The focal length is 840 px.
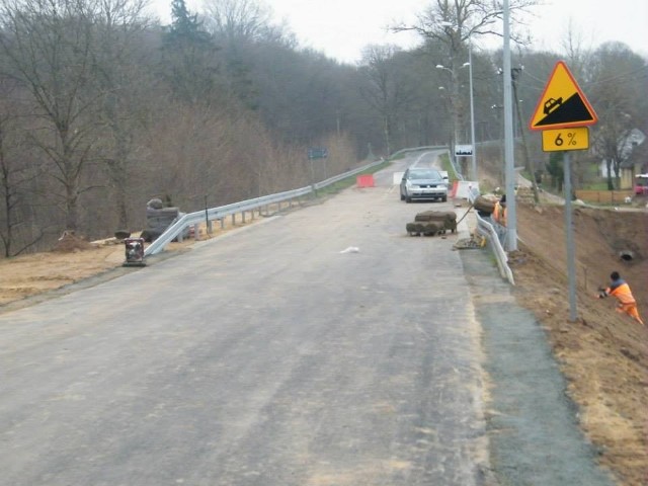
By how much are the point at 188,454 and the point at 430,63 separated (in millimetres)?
64898

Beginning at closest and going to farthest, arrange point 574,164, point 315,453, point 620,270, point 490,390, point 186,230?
point 315,453 → point 490,390 → point 186,230 → point 620,270 → point 574,164

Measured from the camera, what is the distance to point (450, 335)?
10.6 metres

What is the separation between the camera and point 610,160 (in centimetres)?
7325

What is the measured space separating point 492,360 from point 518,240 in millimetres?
14479

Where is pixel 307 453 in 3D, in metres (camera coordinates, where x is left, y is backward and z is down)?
(0.13, -6.41, 1.60)

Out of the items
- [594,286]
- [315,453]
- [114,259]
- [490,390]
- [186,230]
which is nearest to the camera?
[315,453]

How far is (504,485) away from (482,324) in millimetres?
5802

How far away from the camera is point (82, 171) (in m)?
39.8

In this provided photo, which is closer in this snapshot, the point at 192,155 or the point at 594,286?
the point at 594,286

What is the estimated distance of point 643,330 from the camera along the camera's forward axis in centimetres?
1956

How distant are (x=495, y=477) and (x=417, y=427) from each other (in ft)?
3.92

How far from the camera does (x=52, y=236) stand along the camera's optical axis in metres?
39.6

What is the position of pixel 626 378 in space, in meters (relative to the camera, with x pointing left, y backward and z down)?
(-3.08, -8.57, 1.38)

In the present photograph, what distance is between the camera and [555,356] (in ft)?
30.4

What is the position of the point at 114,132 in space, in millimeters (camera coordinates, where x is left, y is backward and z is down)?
(9763, -39312, -5177)

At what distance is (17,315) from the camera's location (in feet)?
44.7

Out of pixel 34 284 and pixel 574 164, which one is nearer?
pixel 34 284

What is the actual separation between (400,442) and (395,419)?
0.60 m

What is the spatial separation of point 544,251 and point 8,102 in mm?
21301

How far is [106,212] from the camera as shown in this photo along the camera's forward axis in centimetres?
4378

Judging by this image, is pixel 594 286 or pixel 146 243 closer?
pixel 146 243

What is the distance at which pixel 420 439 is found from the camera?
6637 millimetres
